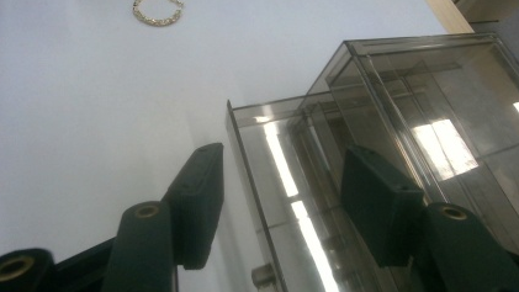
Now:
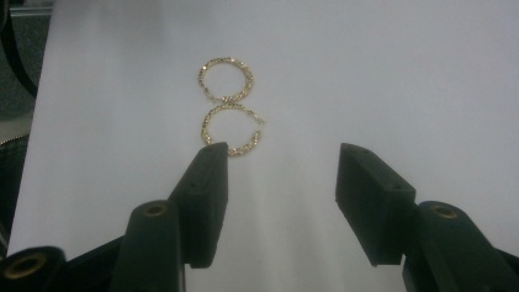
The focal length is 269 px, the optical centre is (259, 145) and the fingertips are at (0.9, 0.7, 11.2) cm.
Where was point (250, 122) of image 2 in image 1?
[172, 4]
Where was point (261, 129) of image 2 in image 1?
[181, 10]
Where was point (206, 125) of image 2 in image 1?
[136, 4]
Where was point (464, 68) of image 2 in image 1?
out of view
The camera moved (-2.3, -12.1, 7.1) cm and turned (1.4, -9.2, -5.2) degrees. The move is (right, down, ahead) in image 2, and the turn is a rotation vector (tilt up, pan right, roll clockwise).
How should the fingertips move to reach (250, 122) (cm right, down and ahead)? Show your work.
Same point in image 1: (172, 4)
Lens distortion: small
Corrected for the turn = (172, 4) rotated by (-1.4, 9.2, 5.2) degrees = (230, 12)
Disparity in y = 12 - 122 = -110 px
Pixels from centre = 12 - 145 = -133 px
Depth = (focal length × move down - pixels from centre × move ahead) / disparity = (269 × (-12.1) - (-133) × 7.1) / (-110) = (-3254.9 - (-944.3)) / (-110) = -2310.6 / (-110) = 21.0 cm
Right of the camera = (x - centre x) × depth / focal length = (250 - 259) × 21.0 / 269 = -0.7 cm
Down from the camera = (y - centre y) × depth / focal length = (122 - 145) × 21.0 / 269 = -1.8 cm
From the fingertips = (right, down, depth) - fingertips = (-0.7, -1.8, 21.0) - (0.9, 0.7, 11.2) = (-1.6, -2.5, 9.8) cm
If I closed now, would that point be between the fingertips? no
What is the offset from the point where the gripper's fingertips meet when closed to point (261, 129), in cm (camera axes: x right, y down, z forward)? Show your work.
Same point in image 1: (181, 10)
Lens distortion: small
Corrected for the turn = (181, 10) rotated by (-1.4, 9.2, 5.2) degrees = (238, 18)
Disparity in y = 18 - 129 = -111 px
Pixels from centre = 18 - 145 = -127 px
Depth = (focal length × move down - pixels from centre × move ahead) / disparity = (269 × (-12.1) - (-127) × 7.1) / (-111) = (-3254.9 - (-901.7)) / (-111) = -2353.2 / (-111) = 21.2 cm
Right of the camera = (x - centre x) × depth / focal length = (261 - 259) × 21.2 / 269 = 0.2 cm
Down from the camera = (y - centre y) × depth / focal length = (129 - 145) × 21.2 / 269 = -1.3 cm
From the fingertips = (right, down, depth) - fingertips = (0.2, -1.3, 21.2) - (0.9, 0.7, 11.2) = (-0.7, -2.0, 10.0) cm
If I closed now, would that point be between the fingertips? no
